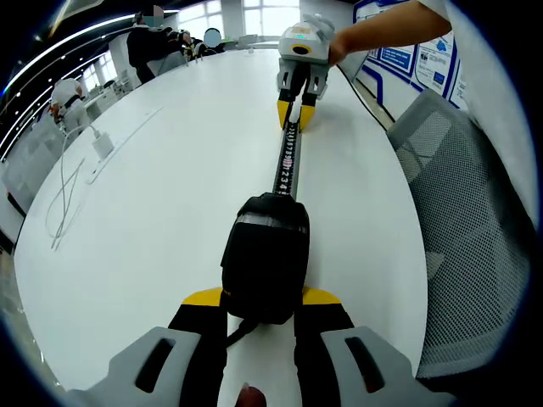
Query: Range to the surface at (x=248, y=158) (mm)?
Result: 247
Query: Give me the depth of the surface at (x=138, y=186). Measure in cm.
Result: 22.5
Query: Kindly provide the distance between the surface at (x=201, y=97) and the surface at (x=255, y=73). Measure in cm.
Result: 29.3
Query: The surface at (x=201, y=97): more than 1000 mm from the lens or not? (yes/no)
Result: No
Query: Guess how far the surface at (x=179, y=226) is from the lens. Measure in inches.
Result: 7.4
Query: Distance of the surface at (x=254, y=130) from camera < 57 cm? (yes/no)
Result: Yes
